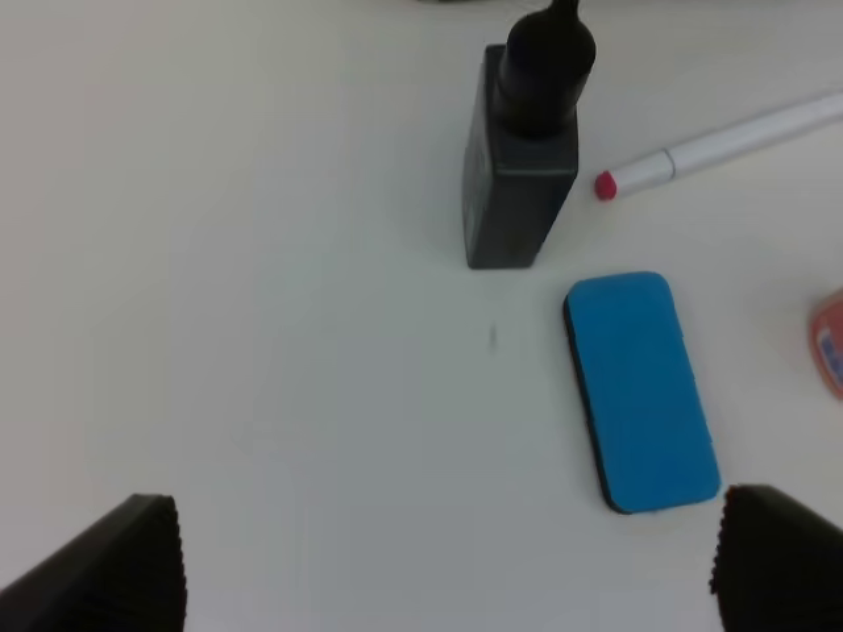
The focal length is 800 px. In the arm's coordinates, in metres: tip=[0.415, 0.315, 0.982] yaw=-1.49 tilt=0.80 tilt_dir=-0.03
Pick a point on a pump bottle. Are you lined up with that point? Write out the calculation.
Pump bottle: pixel (522, 196)
Going straight down, the gripper lands at: (375, 603)
Offset right in the picture ~ 0.053 m
Offset up in the picture ~ 0.151 m
Picture right, in the arm's axes = (cos(yaw), sin(yaw)) = (cos(-1.49), sin(-1.49)) = (0.081, -0.997)
Picture up, in the arm's axes = (-sin(yaw), cos(yaw)) = (0.997, 0.081)
Move = offset right * picture right + offset up * picture up = 0.053 * (0.081, -0.997) + 0.151 * (0.997, 0.081) = (0.155, -0.041) m
Target = tip + move = (0.415, 0.315) + (0.155, -0.041) = (0.570, 0.274) m
Length of the move = sqrt(0.155**2 + (-0.041)**2) = 0.160 m
Lined up (within 0.02 m)? 0.160 >= 0.02, so no
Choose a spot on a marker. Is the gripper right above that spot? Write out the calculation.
Marker: pixel (738, 138)
Going straight down, the gripper lands at: (375, 603)
Offset right in the picture ~ 0.198 m
Offset up in the picture ~ 0.243 m
Picture right, in the arm's axes = (cos(yaw), sin(yaw)) = (cos(-1.49), sin(-1.49)) = (0.081, -0.997)
Picture up, in the arm's axes = (-sin(yaw), cos(yaw)) = (0.997, 0.081)
Move = offset right * picture right + offset up * picture up = 0.198 * (0.081, -0.997) + 0.243 * (0.997, 0.081) = (0.258, -0.178) m
Target = tip + move = (0.415, 0.315) + (0.258, -0.178) = (0.673, 0.137) m
Length of the move = sqrt(0.258**2 + (-0.178)**2) = 0.313 m
Lined up (within 0.02 m)? 0.313 >= 0.02, so no
